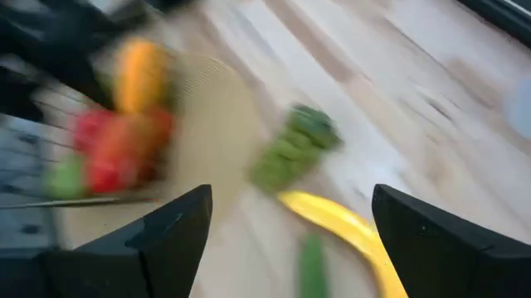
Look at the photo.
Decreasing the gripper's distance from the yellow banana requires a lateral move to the right.
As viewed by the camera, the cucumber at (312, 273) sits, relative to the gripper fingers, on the right.
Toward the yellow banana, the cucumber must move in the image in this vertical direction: up.
